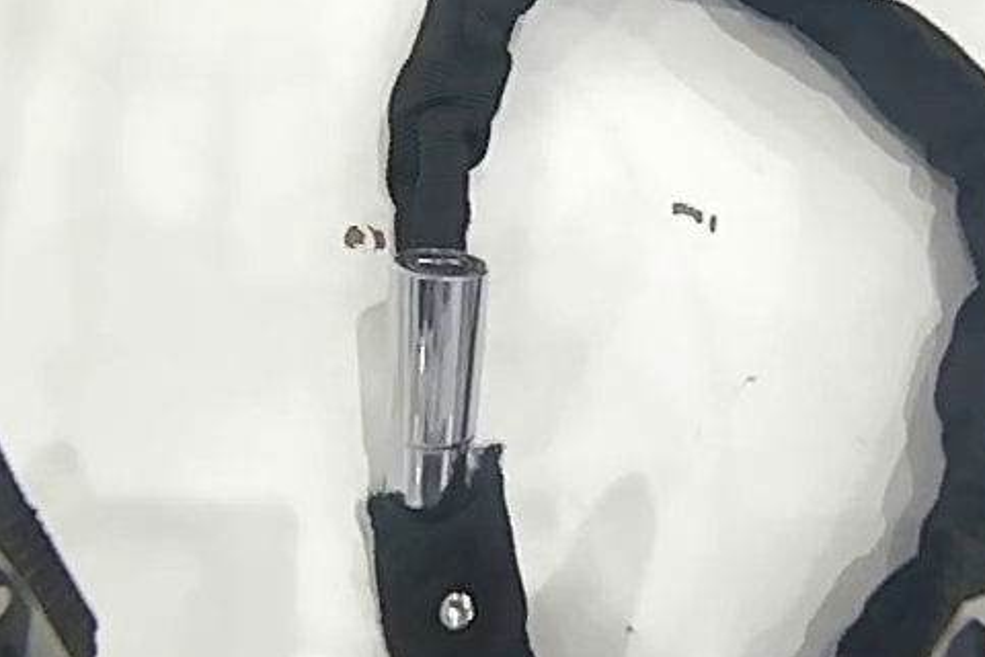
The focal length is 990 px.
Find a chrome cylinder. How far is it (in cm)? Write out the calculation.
Position in the image: (434, 286)
Edge pixels: (439, 251), (439, 501)
Apparent size = 501 - 251 = 250 px
Physical size ≈ 4.7 cm
Depth = focal length * physical size / apparent size = 990 * 4.7 / 250 = 18.6 cm
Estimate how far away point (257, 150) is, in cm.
22.4
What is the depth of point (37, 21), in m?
0.221
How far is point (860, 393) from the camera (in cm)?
23.8
